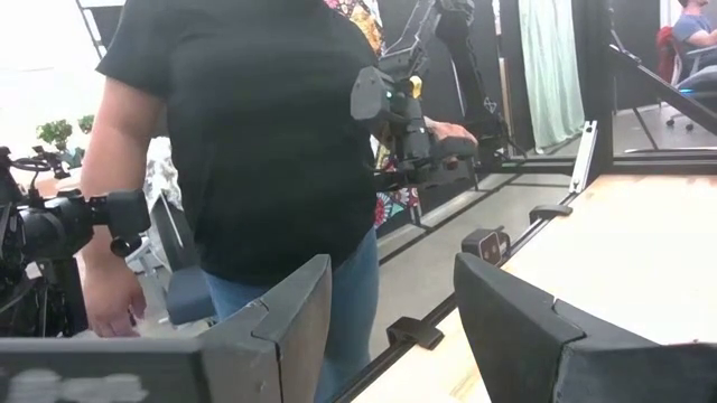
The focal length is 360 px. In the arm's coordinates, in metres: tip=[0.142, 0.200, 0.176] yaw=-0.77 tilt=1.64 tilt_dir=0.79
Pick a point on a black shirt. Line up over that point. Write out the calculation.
Black shirt: pixel (250, 63)
Where the gripper would land: below the picture
Error right in the picture: about -0.131 m
Error up in the picture: about 0.387 m
Picture right, in the arm's axes = (cos(yaw), sin(yaw)) = (cos(-0.77), sin(-0.77)) = (0.718, -0.696)
Picture up, in the arm's axes = (-sin(yaw), cos(yaw)) = (0.696, 0.718)
Move = error right * picture right + error up * picture up = -0.131 * (0.718, -0.696) + 0.387 * (0.696, 0.718) = (0.175, 0.369) m
Goal = tip + move = (0.142, 0.200) + (0.175, 0.369) = (0.317, 0.569) m
Distance to move = sqrt(0.175^2 + 0.369^2) = 0.408 m
Already lined up (within 0.02 m)? 0.408 >= 0.02, so no
